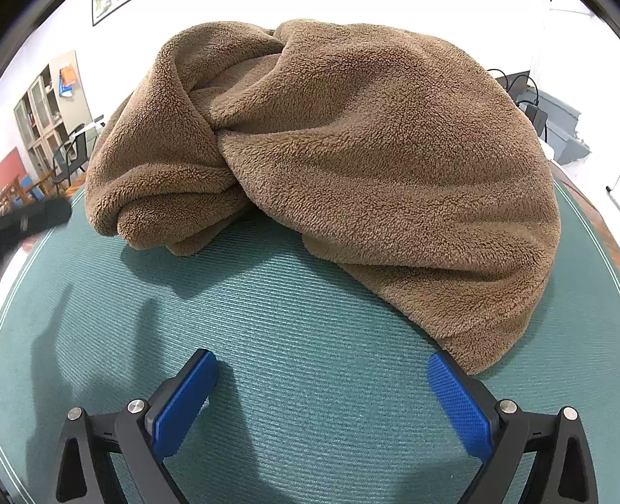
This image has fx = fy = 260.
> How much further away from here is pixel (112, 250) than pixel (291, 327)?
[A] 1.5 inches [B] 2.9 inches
[A] 1.5 inches
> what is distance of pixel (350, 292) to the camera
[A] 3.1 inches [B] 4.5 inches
[B] 4.5 inches
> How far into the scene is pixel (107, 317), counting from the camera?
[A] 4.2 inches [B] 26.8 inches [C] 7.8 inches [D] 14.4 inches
[A] 4.2 inches
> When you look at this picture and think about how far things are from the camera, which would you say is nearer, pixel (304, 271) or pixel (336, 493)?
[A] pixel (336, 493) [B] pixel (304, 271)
[A] pixel (336, 493)
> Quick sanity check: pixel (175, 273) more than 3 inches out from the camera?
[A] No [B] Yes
[B] Yes
